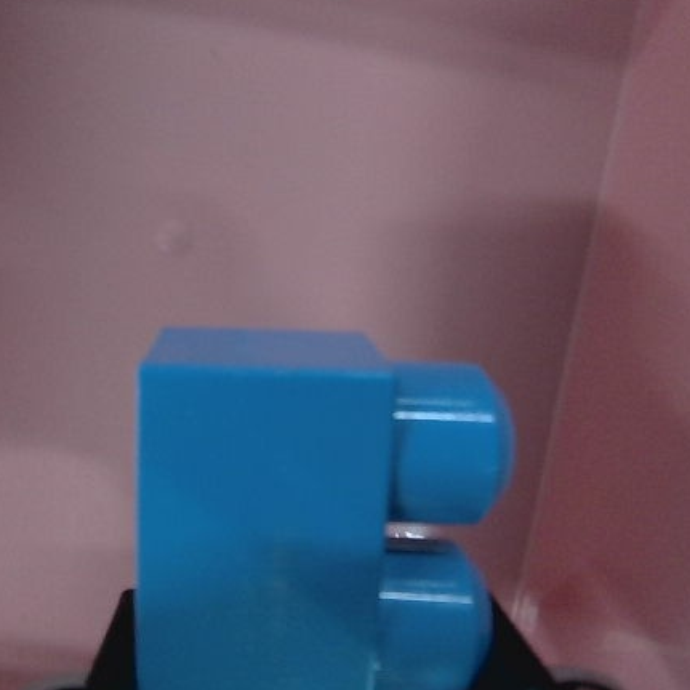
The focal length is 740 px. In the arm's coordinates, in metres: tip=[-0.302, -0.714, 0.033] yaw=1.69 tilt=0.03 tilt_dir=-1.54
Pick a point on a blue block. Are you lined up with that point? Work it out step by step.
Blue block: pixel (264, 524)
Spot straight below the gripper: (304, 556)
Offset right in the picture ≈ -0.009 m
Offset up in the picture ≈ 0.038 m
Picture right, in the arm's axes = (cos(yaw), sin(yaw)) = (cos(1.69), sin(1.69)) = (-0.119, 0.993)
Picture up, in the arm's axes = (-sin(yaw), cos(yaw)) = (-0.993, -0.119)
Move = offset right × picture right + offset up × picture up = -0.009 × (-0.119, 0.993) + 0.038 × (-0.993, -0.119) = (-0.037, -0.013) m
Target = tip + move = (-0.302, -0.714) + (-0.037, -0.013) = (-0.339, -0.727) m
Length of the move = √((-0.037)² + (-0.013)²) = 0.039 m
Lined up (within 0.02 m)? 0.039 ≥ 0.02, so no
